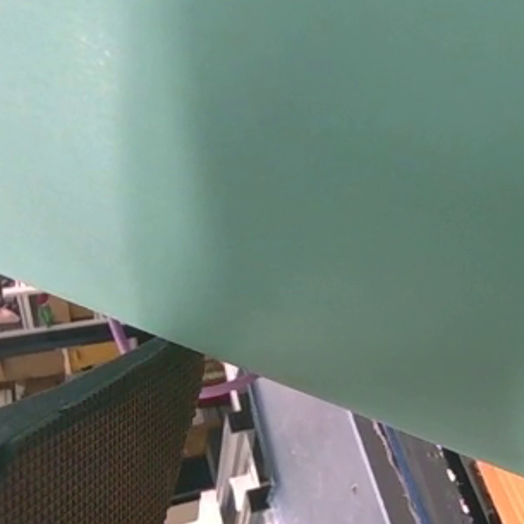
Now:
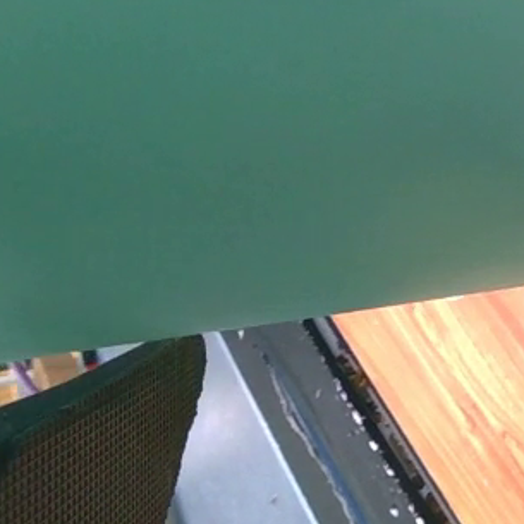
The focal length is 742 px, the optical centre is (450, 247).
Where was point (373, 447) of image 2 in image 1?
[451, 478]
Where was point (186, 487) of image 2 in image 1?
[277, 441]
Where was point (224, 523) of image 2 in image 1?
[310, 489]
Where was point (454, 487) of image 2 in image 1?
out of view
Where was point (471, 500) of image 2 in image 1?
out of view
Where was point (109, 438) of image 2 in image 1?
on the gripper
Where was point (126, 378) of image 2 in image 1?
on the gripper
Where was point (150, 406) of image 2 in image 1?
on the gripper
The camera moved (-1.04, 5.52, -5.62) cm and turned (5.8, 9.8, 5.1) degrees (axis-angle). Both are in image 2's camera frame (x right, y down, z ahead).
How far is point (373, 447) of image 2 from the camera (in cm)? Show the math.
Same point in image 1: (451, 478)
Lens distortion: small
Without the rotation = (451, 478) rotated by (-5.8, -9.8, -5.1) degrees = (346, 572)
Disparity in y = 572 - 447 = 125 px
Pixels from centre = 572 - 247 = 325 px
Depth = (focal length * move down - pixels from centre * move ahead) / disparity = (742 * 5.52 - 325 * (-5.62)) / 125 = (4095.84 - (-1826.5)) / 125 = 5922.34 / 125 = 47.4 cm
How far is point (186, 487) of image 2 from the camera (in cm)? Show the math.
Same point in image 1: (277, 441)
Lens distortion: small
Without the rotation = (277, 441) rotated by (-5.8, -9.8, -5.1) degrees = (151, 560)
Disparity in y = 560 - 487 = 73 px
Pixels from centre = 560 - 247 = 313 px
Depth = (focal length * move down - pixels from centre * move ahead) / disparity = (742 * 5.52 - 313 * (-5.62)) / 73 = (4095.84 - (-1759.06)) / 73 = 5854.9 / 73 = 80.2 cm
